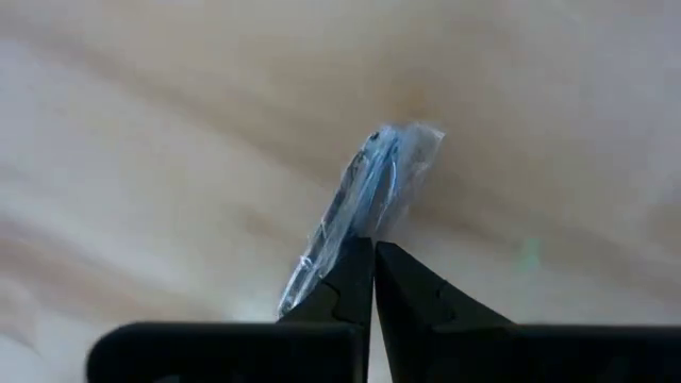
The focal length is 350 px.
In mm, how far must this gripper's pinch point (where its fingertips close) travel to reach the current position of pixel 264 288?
46

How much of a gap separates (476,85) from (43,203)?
161 millimetres

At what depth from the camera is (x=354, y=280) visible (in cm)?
7.5

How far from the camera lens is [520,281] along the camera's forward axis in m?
0.104

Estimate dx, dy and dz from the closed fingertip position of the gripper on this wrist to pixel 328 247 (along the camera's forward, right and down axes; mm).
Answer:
(4, -15, -1)

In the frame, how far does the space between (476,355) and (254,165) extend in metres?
0.083

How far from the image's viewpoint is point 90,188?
126 millimetres

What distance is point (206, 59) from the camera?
9.8 centimetres

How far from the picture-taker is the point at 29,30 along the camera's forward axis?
10.6cm

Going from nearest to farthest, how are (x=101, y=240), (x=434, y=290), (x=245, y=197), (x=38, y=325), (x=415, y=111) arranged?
1. (x=434, y=290)
2. (x=415, y=111)
3. (x=245, y=197)
4. (x=101, y=240)
5. (x=38, y=325)

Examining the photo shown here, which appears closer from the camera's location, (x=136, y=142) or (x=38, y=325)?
(x=136, y=142)

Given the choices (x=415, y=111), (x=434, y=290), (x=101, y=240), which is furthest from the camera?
(x=101, y=240)

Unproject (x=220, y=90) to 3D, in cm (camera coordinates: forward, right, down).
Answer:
(10.1, -3.5, -3.0)

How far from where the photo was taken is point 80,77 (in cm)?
10.9

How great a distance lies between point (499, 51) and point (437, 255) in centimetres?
5.9

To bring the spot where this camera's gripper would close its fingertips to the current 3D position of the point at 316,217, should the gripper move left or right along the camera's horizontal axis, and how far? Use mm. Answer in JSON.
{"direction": "left", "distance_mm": 18}

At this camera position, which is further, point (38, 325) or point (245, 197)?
point (38, 325)

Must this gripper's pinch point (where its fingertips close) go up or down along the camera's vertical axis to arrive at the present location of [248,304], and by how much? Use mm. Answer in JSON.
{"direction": "down", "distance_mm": 24}

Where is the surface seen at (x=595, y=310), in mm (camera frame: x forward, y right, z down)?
(103, 77, 35)

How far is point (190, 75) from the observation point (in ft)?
0.331

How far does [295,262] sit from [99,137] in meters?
0.079

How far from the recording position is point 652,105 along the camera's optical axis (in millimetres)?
80

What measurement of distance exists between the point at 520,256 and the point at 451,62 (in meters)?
0.060

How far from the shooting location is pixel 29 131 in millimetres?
122

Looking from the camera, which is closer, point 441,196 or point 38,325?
point 441,196

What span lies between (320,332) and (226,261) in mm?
100

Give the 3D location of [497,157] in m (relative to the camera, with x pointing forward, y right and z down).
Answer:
(0.092, 0.042, -0.009)
